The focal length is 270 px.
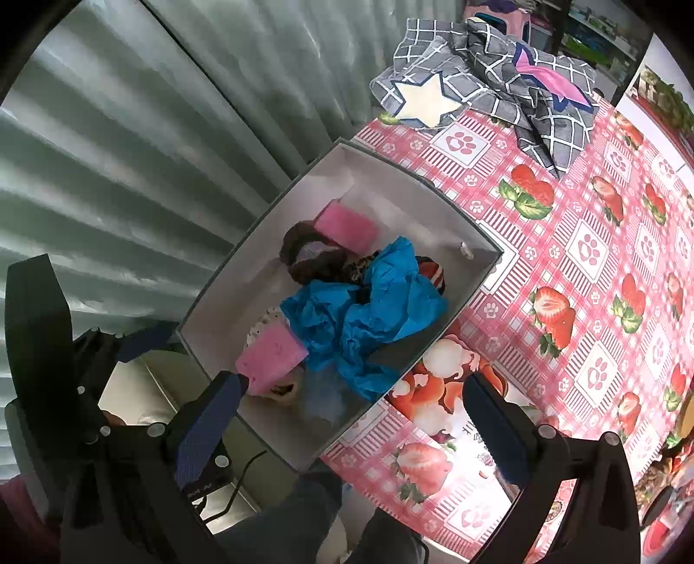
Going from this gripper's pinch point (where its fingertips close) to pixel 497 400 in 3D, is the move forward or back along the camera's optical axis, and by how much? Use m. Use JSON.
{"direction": "back", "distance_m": 0.046}

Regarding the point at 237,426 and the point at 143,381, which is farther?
the point at 237,426

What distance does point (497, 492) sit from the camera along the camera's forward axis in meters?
0.245

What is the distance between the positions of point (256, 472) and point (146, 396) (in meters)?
0.402

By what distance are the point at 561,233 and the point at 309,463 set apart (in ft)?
1.337

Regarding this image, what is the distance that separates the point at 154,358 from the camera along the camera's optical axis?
2.217ft

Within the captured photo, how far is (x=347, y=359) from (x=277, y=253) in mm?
182

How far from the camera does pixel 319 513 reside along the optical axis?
39.9 cm

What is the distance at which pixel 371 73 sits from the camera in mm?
791

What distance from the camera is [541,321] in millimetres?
267

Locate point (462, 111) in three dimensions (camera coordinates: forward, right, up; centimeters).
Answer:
(30.8, 17.0, 28.0)

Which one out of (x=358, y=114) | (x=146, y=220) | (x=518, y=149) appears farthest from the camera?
(x=358, y=114)

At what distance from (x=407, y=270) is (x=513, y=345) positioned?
0.174 m

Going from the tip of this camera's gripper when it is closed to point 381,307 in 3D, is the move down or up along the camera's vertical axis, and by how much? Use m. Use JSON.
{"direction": "up", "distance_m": 0.028}

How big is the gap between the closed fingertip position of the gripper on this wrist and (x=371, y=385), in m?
0.081

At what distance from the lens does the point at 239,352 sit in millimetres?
333

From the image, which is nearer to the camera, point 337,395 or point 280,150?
point 337,395

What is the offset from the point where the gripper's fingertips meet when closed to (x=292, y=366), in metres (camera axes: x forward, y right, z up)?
(0.105, -0.054, -0.027)

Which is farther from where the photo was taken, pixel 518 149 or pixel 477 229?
pixel 518 149

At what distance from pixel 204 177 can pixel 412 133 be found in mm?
565

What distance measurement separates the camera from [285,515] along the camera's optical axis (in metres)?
0.336

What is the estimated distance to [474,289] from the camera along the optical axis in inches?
7.95

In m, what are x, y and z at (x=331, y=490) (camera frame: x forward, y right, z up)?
(0.499, -0.044, -0.444)

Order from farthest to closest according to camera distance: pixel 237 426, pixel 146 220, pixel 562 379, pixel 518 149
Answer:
pixel 237 426 > pixel 146 220 > pixel 518 149 > pixel 562 379

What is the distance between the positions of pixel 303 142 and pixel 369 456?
964 mm

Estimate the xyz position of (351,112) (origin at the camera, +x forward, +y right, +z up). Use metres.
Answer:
(0.915, 0.007, 0.759)

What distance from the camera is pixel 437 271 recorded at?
0.273 m
